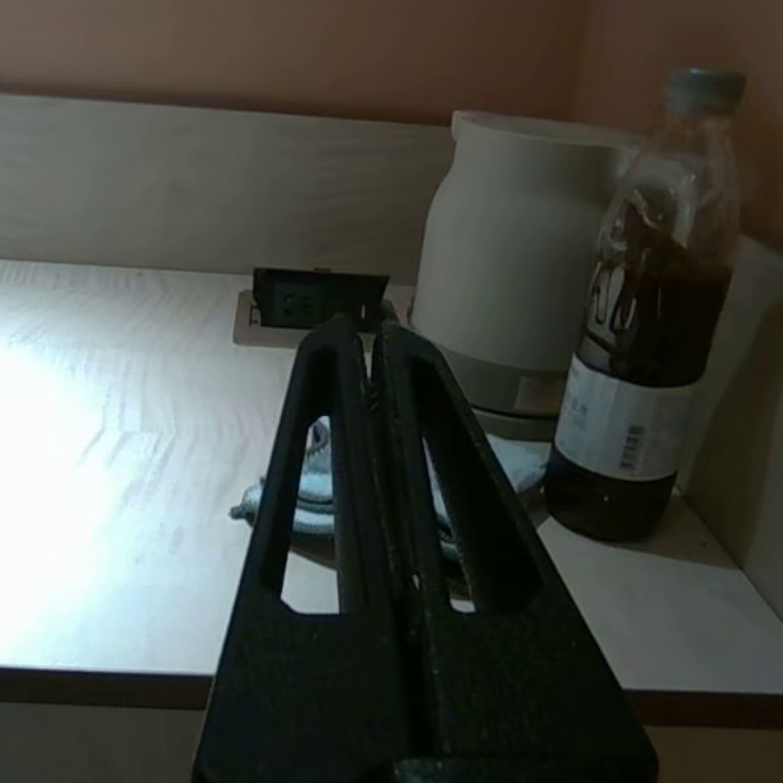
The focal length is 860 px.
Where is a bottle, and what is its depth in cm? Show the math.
Pixel: (671, 220)
Edges: (599, 539), (707, 70)
Size in pixels = √((707 − 599)² + (539 − 70)²) = 481 px
Physical size ≈ 23.1 cm
Distance from the camera = focal length × physical size / size in pixels = 860 × 23.1 / 481 = 41.3 cm
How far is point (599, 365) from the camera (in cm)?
41.6
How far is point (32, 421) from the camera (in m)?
0.522
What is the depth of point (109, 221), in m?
0.789
